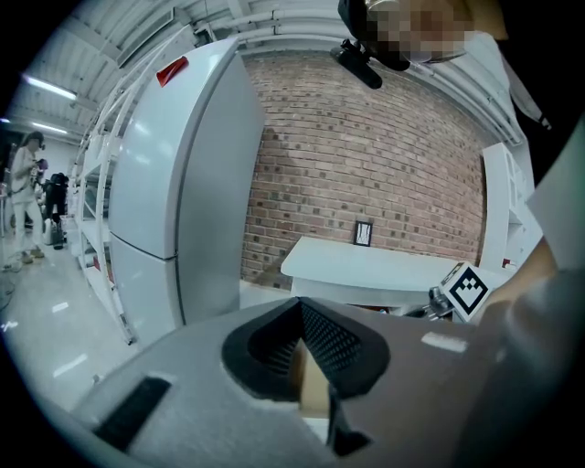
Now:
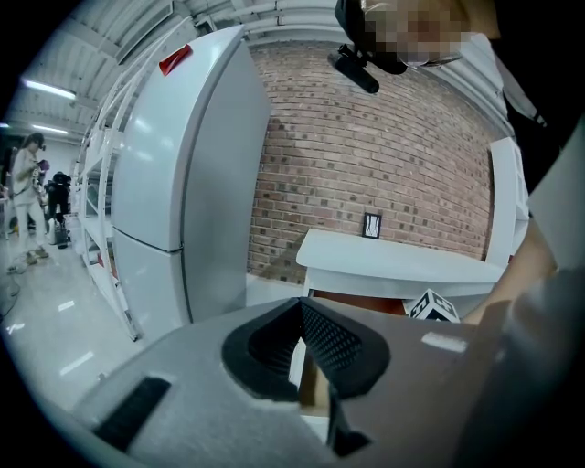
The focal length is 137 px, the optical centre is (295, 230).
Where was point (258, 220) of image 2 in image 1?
[251, 228]
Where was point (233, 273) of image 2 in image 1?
[227, 280]
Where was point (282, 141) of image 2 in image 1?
[276, 150]
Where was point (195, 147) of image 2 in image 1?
[189, 160]
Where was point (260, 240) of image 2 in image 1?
[254, 248]
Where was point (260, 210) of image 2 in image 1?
[253, 218]
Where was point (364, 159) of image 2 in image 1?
[355, 168]
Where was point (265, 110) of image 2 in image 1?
[259, 120]
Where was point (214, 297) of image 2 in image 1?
[207, 303]
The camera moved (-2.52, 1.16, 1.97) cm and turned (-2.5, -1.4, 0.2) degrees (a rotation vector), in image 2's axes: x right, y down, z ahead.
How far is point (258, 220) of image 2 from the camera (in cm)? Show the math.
In image 1: (251, 228)
Lens distortion: small
With the camera's turn undone = (251, 228) rotated by (2.5, 1.4, -0.2) degrees = (255, 222)
Shift in x = 255 − 258 = -3 px, too small to triangulate
Depth by eye ≈ 87.8 cm
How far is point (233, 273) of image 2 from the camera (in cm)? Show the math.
In image 1: (227, 280)
Lens distortion: too large to triangulate
Depth by eye ≈ 68.8 cm
